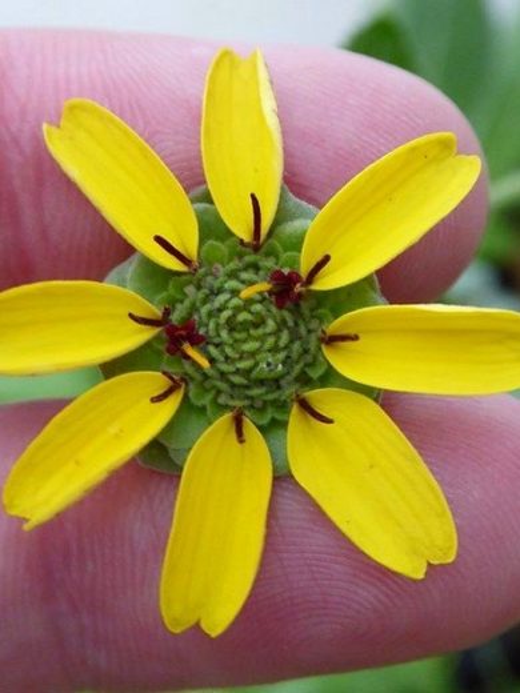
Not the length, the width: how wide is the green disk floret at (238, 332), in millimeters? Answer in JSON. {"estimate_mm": 19}
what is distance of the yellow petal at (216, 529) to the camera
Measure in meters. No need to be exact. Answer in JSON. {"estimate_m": 0.13}
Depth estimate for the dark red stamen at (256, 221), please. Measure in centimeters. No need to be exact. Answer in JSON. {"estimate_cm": 13}
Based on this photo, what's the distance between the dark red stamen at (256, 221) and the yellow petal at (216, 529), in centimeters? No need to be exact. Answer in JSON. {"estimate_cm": 2}
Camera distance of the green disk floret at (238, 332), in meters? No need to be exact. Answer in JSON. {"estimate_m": 0.13}
